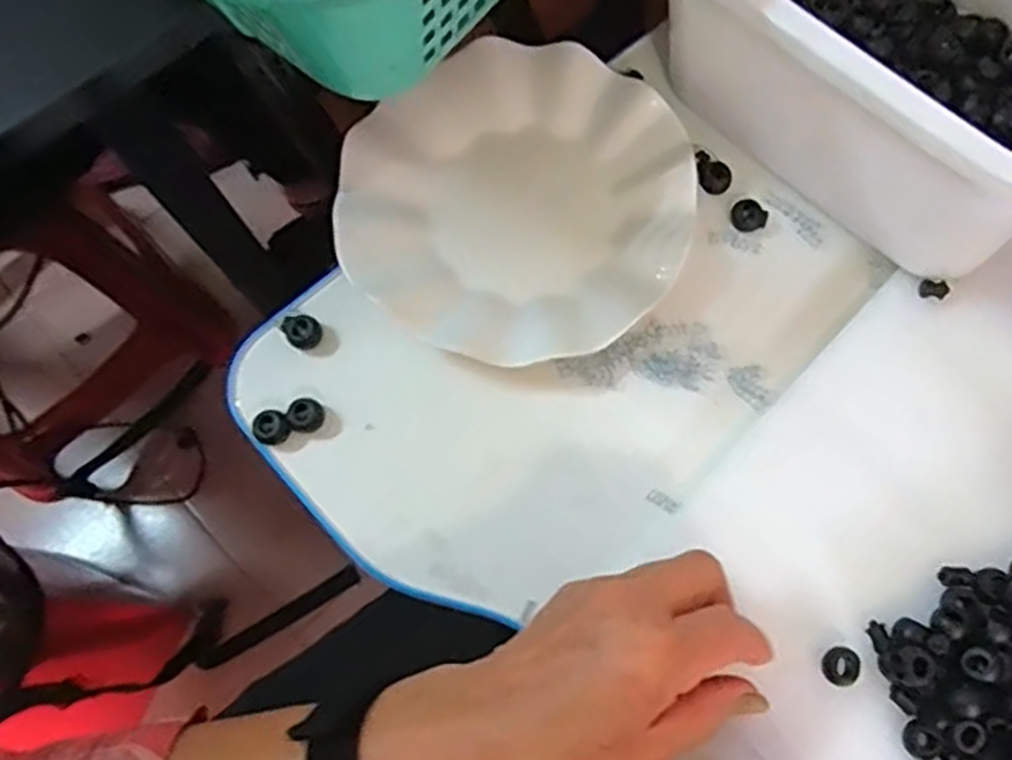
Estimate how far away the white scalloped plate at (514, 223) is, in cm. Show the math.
Edge pixels: (333, 202), (698, 202)
Real size: about 19.5 cm
Size in pixels = 698 - 333 = 365 px
Focal length: about 800 px
Distance = focal length * real size / size in pixels = 800 * 19.5 / 365 = 42.7 cm
